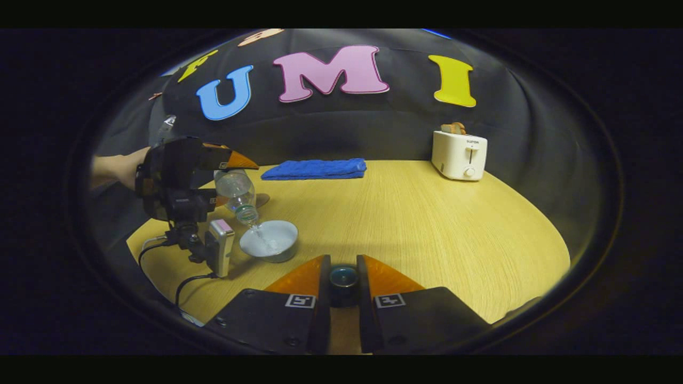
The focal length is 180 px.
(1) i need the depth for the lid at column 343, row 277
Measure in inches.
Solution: It's 4 in away.
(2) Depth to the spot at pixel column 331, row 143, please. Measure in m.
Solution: Roughly 0.64 m from the viewpoint.
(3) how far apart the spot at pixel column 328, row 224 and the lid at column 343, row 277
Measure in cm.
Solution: Around 21 cm, point to point.
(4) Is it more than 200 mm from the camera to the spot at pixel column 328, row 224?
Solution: Yes.
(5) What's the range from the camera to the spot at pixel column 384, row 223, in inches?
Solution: Approximately 12 in.
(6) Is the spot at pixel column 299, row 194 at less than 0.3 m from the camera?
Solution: No.
